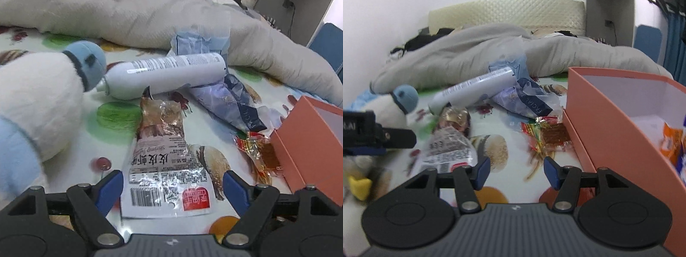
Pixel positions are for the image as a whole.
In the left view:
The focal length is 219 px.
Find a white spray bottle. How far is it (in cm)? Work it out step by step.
Position in the image: (165, 75)
Edges: (161, 57), (168, 92)
Span in the image = sqrt((168 - 161)**2 + (92 - 57)**2) = 36 px
Real span ~ 5.7 cm
Depth = focal length * real span / span in the image = 219 * 5.7 / 36 = 34.7 cm
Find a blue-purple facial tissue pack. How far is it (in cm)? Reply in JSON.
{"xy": [229, 103], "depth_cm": 36.1}
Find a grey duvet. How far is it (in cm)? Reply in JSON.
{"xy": [115, 5], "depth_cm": 42.0}
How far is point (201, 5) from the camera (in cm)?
54.4
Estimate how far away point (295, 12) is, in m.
1.64
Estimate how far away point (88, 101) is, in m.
0.31
